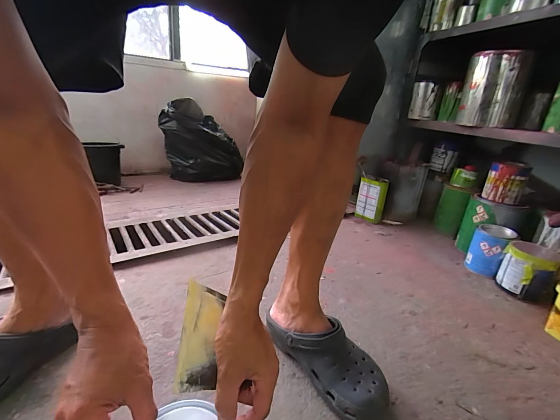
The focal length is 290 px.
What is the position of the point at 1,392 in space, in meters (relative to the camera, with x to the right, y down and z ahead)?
(-0.422, 0.276, 0.441)

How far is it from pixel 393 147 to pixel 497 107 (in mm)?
424

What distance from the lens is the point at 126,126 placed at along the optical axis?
73.96 inches

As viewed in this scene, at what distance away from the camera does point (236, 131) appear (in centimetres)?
238.6

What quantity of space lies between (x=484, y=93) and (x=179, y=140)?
1.542 metres

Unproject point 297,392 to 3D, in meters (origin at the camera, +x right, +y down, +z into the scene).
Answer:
(0.029, 0.305, 0.486)

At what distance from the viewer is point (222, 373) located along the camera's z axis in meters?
0.334

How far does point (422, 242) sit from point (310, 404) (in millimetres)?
806

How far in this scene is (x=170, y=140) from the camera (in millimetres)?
1805

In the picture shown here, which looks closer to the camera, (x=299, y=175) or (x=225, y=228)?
(x=299, y=175)

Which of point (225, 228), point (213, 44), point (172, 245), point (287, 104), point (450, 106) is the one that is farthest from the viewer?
point (213, 44)

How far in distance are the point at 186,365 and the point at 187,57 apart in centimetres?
222.4

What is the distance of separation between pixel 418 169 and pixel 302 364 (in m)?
0.988

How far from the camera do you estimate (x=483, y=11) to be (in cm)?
100.2

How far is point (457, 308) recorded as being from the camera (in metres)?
0.712

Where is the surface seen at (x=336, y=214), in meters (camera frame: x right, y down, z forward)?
(0.094, 0.008, 0.482)

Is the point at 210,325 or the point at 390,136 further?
the point at 390,136

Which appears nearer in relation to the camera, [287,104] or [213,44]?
[287,104]

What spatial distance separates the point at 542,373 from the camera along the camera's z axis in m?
0.555

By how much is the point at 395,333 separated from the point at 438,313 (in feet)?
0.486

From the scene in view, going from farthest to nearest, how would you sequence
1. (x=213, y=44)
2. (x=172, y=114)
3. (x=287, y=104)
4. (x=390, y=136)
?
1. (x=213, y=44)
2. (x=172, y=114)
3. (x=390, y=136)
4. (x=287, y=104)

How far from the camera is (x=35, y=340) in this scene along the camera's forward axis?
487 mm

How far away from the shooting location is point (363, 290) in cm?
76.1
